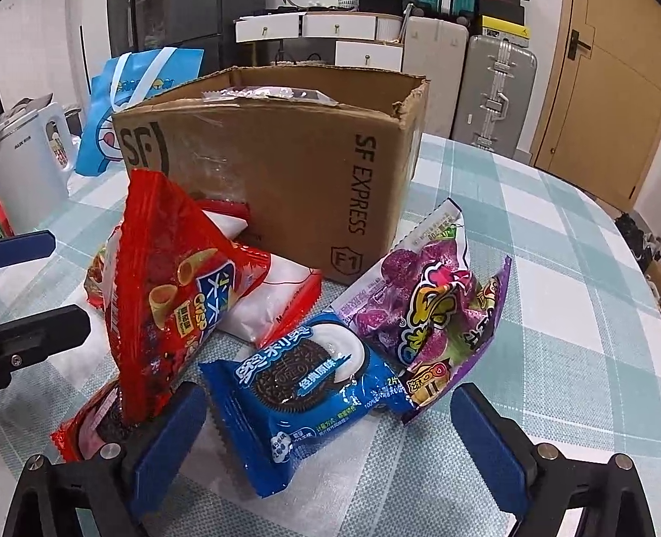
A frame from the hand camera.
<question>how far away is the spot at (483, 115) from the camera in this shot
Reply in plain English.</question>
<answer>Seen from the camera, the spot at (483, 115) lies at a depth of 133.0 centimetres.</answer>
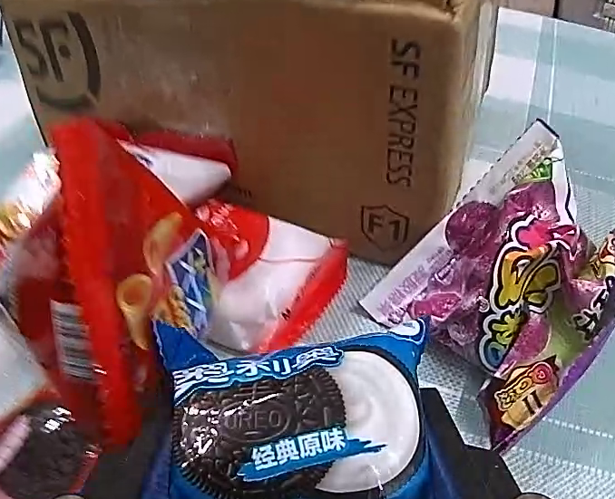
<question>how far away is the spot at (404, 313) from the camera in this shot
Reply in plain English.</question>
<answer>Seen from the camera, the spot at (404, 313) lies at a depth of 18.9 centimetres.</answer>
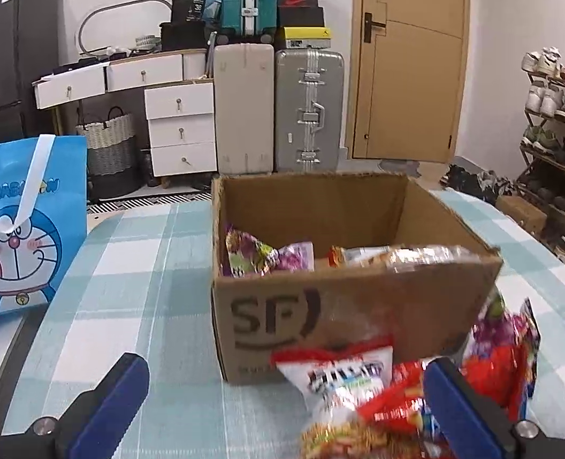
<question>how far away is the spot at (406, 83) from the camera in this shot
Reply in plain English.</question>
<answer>Seen from the camera, the spot at (406, 83) lies at a depth of 225.6 centimetres.</answer>
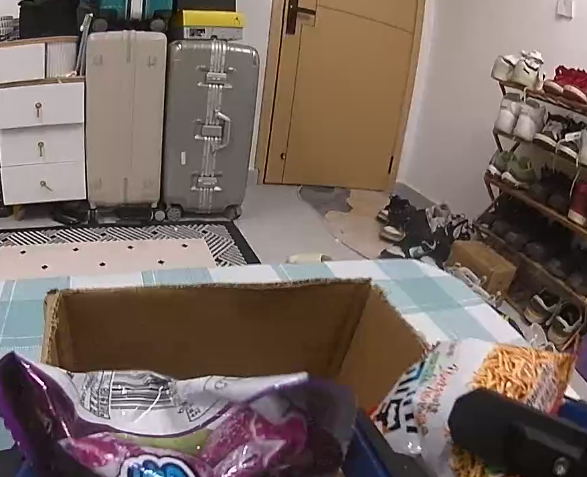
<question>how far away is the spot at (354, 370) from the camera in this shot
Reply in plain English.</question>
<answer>Seen from the camera, the spot at (354, 370) lies at a depth of 27.8 centimetres.</answer>
